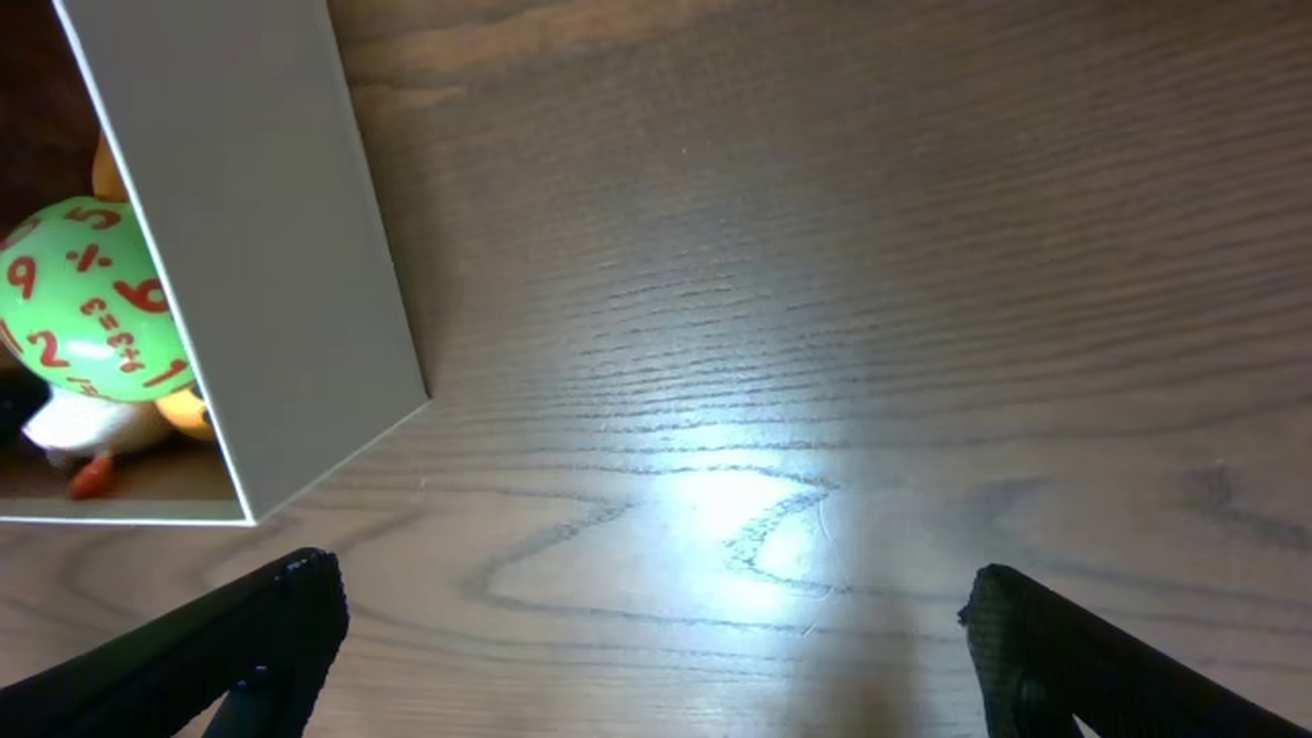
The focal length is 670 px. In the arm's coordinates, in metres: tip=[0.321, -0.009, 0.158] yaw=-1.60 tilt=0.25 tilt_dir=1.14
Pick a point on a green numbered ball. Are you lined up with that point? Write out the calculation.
Green numbered ball: pixel (89, 329)
Where the gripper would land: (757, 316)
Error right in the picture: about -0.175 m
Error up in the picture: about 0.014 m
Picture right, in the arm's axes = (cos(yaw), sin(yaw)) = (cos(-1.60), sin(-1.60)) = (-0.029, -1.000)
Picture up, in the arm's axes = (-sin(yaw), cos(yaw)) = (1.000, -0.029)
Move = error right * picture right + error up * picture up = -0.175 * (-0.029, -1.000) + 0.014 * (1.000, -0.029) = (0.019, 0.175) m
Goal = tip + move = (0.321, -0.009) + (0.019, 0.175) = (0.340, 0.166) m
Length of the move = sqrt(0.019^2 + 0.175^2) = 0.176 m
Lined up (within 0.02 m)? 0.176 >= 0.02, so no
